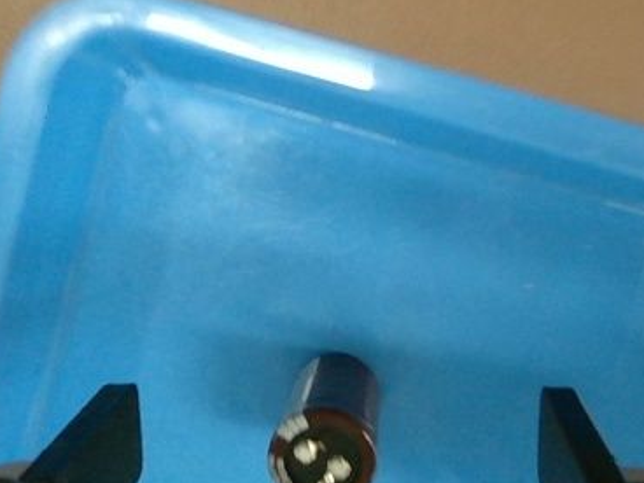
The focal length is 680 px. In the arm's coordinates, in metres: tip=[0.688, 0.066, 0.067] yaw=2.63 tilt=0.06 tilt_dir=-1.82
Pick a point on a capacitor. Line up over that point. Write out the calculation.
Capacitor: pixel (324, 441)
Where the gripper would land: (347, 384)
Error right in the image ≈ -0.005 m
Error up in the image ≈ -0.011 m
Image right, in the arm's axes = (cos(yaw), sin(yaw)) = (cos(2.63), sin(2.63)) = (-0.872, 0.490)
Image up, in the arm's axes = (-sin(yaw), cos(yaw)) = (-0.490, -0.872)
Move = error right × image right + error up × image up = -0.005 × (-0.872, 0.490) + (-0.011) × (-0.490, -0.872) = (0.010, 0.007) m
Target = tip + move = (0.688, 0.066) + (0.010, 0.007) = (0.698, 0.073) m
Length of the move = √(0.010² + 0.007²) = 0.012 m
Lined up to begin with (within 0.02 m)? 0.012 < 0.02, so yes
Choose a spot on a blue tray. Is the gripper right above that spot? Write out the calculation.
Blue tray: pixel (223, 196)
Where the gripper would land: (347, 384)
Error right in the image ≈ -0.043 m
Error up in the image ≈ 0.052 m
Image right, in the arm's axes = (cos(yaw), sin(yaw)) = (cos(2.63), sin(2.63)) = (-0.872, 0.490)
Image up, in the arm's axes = (-sin(yaw), cos(yaw)) = (-0.490, -0.872)
Move = error right × image right + error up × image up = -0.043 × (-0.872, 0.490) + 0.052 × (-0.490, -0.872) = (0.012, -0.066) m
Target = tip + move = (0.688, 0.066) + (0.012, -0.066) = (0.700, 0.000) m
Length of the move = √(0.012² + (-0.066)²) = 0.067 m
Lined up (within 0.02 m)? 0.067 ≥ 0.02, so no
